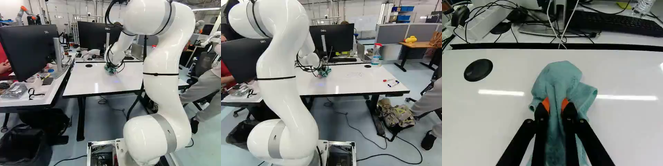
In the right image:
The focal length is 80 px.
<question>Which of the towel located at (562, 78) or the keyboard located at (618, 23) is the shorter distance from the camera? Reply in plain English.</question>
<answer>The towel is the nearer one.</answer>
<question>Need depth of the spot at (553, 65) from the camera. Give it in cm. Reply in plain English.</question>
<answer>The camera is 17 cm from the spot at (553, 65).</answer>
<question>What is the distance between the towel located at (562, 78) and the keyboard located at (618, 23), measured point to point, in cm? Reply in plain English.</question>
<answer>I'd say 37 cm.</answer>
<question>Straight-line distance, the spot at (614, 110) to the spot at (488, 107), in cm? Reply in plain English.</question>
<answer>It comes to 32 cm.</answer>
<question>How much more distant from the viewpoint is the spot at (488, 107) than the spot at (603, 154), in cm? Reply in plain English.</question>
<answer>13 cm more distance.</answer>
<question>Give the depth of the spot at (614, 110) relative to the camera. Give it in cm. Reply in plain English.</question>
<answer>Looks like 21 cm.</answer>
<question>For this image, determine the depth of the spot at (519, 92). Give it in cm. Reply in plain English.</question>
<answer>I'd estimate 23 cm.</answer>
